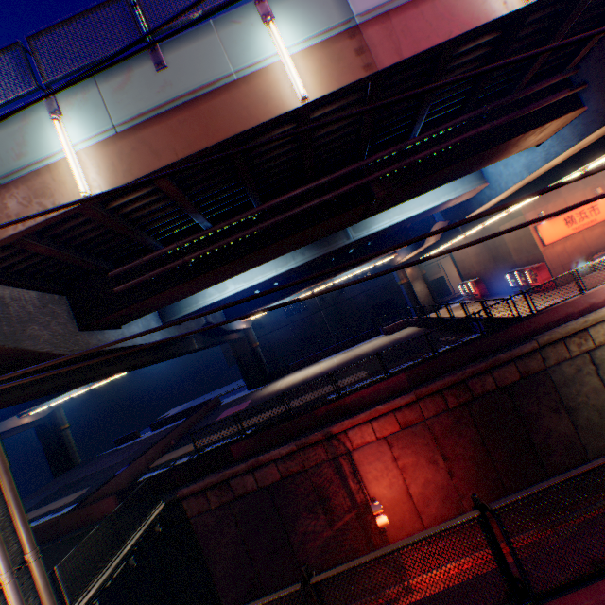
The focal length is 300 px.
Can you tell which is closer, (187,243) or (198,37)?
(198,37)

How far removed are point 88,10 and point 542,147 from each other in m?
14.5

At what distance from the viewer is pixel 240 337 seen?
34.2 m

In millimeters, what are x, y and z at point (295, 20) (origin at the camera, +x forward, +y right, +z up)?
(6438, -151, 6005)

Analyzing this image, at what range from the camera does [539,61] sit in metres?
8.41

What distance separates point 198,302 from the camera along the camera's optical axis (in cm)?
1528

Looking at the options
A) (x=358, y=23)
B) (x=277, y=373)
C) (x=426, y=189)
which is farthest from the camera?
(x=277, y=373)

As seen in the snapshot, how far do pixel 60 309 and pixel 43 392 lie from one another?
290 cm

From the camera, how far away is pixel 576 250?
2206 cm

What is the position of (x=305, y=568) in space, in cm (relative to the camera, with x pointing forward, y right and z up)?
(379, 4, -333)

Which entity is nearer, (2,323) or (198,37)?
(198,37)

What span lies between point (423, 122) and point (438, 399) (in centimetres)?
1140

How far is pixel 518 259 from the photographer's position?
24.5 metres

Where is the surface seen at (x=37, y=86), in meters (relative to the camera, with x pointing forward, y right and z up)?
(6.44, -5.64, 4.60)

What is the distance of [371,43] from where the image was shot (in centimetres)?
638

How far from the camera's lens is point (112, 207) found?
7395 millimetres

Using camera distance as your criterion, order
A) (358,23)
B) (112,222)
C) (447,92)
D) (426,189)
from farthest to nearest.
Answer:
(426,189) > (447,92) > (112,222) > (358,23)

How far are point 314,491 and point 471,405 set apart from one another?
328 inches

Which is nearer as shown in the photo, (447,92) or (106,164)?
(106,164)

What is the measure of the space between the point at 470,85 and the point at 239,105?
6791 millimetres

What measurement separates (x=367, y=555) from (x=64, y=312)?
1058cm

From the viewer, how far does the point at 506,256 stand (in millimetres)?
25781

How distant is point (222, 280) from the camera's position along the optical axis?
11609 mm
